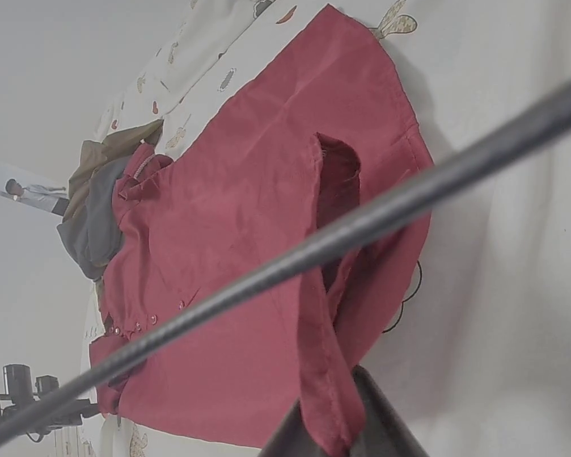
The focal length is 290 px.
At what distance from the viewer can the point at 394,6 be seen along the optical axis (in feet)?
0.60

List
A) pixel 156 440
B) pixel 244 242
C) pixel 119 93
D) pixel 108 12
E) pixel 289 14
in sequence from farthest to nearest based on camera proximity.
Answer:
pixel 119 93, pixel 108 12, pixel 289 14, pixel 156 440, pixel 244 242

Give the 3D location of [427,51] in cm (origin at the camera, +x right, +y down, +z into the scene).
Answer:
(8.2, -10.8, 14.7)

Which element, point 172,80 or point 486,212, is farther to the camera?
point 172,80

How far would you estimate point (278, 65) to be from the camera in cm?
25.9

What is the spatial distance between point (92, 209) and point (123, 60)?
850mm

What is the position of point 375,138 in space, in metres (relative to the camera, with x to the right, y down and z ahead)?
(0.047, -0.048, 0.148)

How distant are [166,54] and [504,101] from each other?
0.86m

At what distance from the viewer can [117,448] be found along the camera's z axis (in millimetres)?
426

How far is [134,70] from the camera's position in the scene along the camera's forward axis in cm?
113.8

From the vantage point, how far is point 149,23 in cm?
94.2

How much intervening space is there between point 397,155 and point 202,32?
59.2cm

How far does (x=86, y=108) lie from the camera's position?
4.391ft

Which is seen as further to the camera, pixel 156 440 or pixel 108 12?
pixel 108 12

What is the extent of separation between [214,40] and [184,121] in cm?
17.4

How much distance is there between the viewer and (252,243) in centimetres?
22.0

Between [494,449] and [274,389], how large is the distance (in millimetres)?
121

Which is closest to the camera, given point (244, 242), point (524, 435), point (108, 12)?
point (524, 435)

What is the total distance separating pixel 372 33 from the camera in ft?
0.64

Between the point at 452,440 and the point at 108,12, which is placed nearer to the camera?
the point at 452,440

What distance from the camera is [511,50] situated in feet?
0.34

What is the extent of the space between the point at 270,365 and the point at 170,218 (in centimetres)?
24.1

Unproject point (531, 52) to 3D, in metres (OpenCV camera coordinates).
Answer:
(0.111, -0.084, 0.094)
